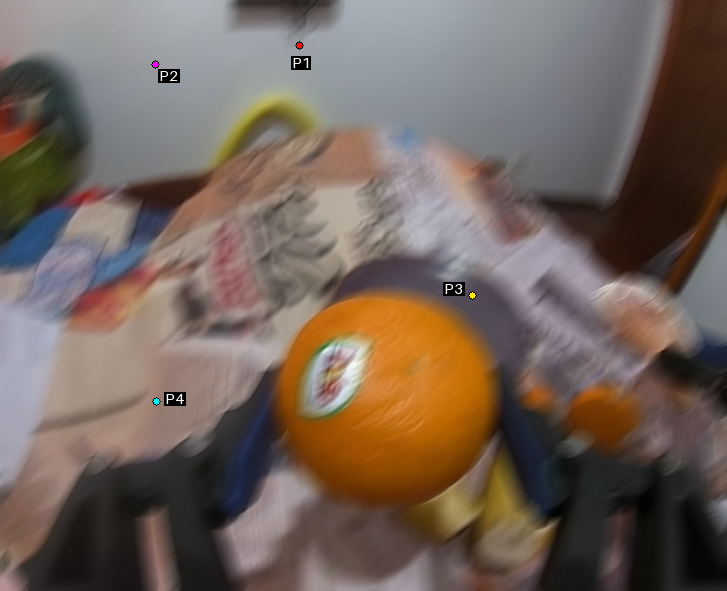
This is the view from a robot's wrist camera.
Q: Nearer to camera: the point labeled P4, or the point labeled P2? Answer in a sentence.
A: It's the point labeled P4.
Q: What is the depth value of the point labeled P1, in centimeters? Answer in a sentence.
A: I'd say 113.9 cm.
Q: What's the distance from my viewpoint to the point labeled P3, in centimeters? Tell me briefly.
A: 36.4 cm, roughly.
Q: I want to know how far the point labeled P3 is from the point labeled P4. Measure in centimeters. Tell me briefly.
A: Roughly 31.9 cm.
